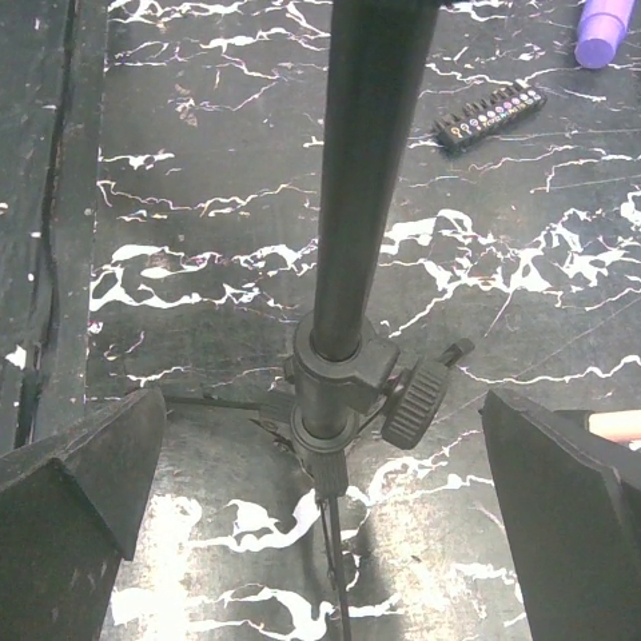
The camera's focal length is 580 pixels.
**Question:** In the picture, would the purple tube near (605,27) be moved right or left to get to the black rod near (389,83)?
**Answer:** left

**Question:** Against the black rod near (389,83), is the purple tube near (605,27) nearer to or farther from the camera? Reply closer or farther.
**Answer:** farther

